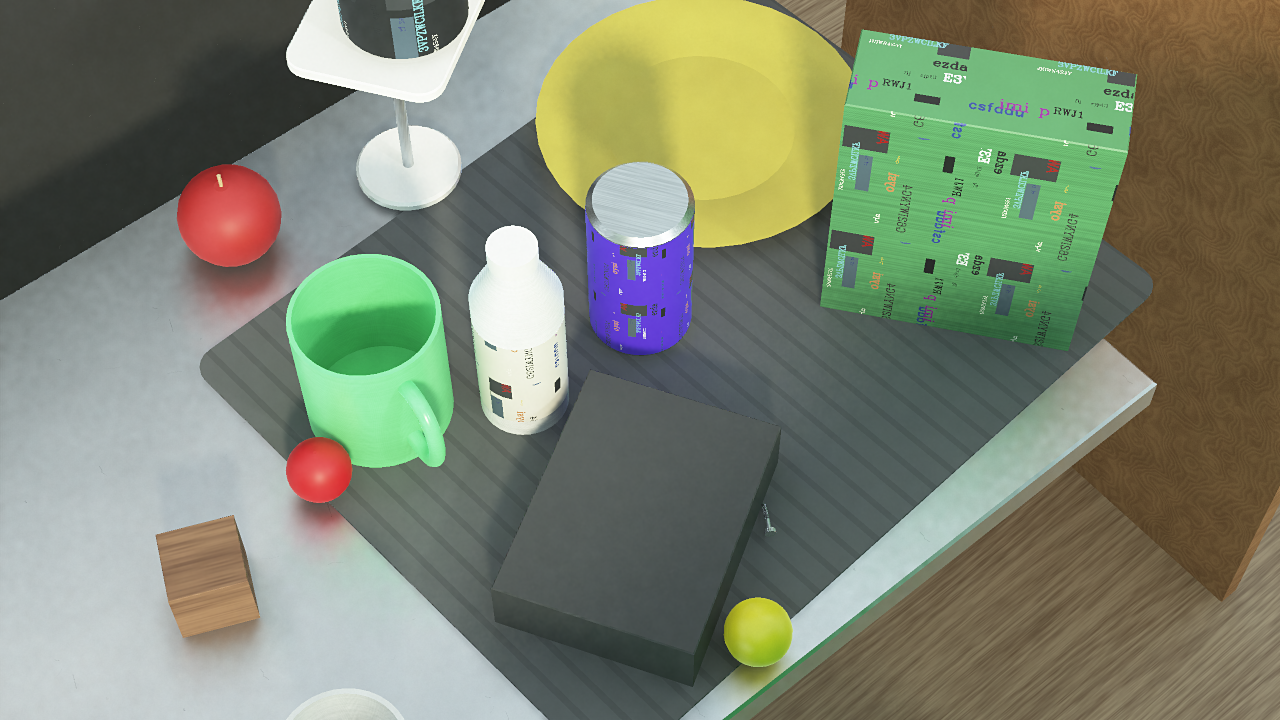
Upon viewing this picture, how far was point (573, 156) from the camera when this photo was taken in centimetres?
139.2

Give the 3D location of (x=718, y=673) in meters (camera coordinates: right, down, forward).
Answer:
(0.045, 0.182, 1.190)

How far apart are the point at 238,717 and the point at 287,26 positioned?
63.1 cm

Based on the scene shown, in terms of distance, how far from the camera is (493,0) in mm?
1753

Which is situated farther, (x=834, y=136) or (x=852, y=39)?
(x=852, y=39)

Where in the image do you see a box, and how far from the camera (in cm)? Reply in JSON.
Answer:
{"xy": [637, 527], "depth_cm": 119.5}

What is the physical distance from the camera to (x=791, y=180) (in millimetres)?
1384

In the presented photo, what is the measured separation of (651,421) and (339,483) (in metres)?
0.19

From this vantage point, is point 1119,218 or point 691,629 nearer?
point 691,629

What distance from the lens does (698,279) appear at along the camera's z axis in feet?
4.43

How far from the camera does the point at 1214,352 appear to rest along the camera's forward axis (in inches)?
66.56

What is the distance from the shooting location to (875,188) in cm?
122.6

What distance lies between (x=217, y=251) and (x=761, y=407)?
36.3 cm

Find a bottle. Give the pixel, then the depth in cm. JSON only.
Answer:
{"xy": [519, 335], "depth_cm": 119.2}

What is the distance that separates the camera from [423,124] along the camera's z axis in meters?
1.43

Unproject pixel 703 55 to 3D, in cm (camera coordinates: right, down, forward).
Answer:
(4.5, -21.6, 145.4)

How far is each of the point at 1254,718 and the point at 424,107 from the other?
0.94 metres

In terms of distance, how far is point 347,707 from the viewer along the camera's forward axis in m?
1.08

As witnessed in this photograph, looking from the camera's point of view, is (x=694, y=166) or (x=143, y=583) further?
(x=694, y=166)
